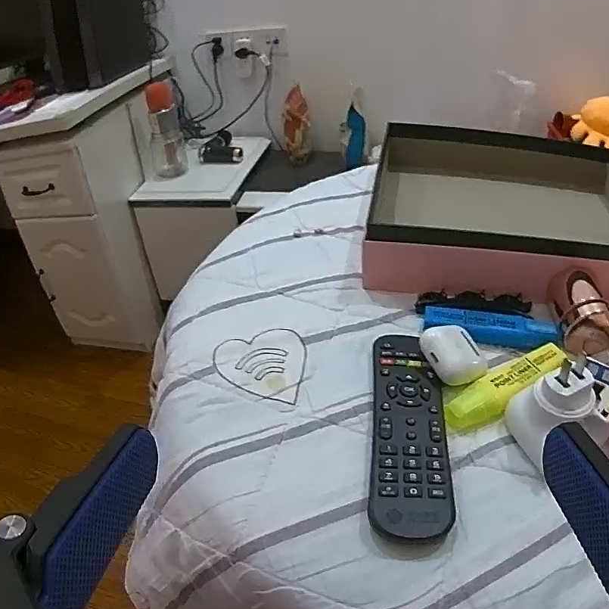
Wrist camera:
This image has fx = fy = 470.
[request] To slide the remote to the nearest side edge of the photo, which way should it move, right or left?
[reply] Right
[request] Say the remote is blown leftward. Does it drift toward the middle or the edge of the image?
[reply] The middle
